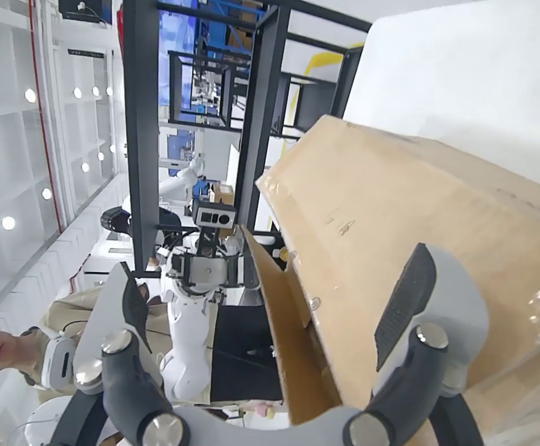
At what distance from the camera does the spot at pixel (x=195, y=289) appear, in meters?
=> 0.420 m, roughly.
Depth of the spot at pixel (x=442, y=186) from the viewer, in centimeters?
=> Somewhere near 15.4 cm.
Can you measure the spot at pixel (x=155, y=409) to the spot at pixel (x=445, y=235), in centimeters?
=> I'd say 14.3 cm.
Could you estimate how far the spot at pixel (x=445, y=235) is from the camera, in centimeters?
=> I'd estimate 13.9 cm.
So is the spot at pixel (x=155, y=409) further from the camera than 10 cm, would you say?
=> no
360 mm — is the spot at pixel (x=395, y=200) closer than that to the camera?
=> yes
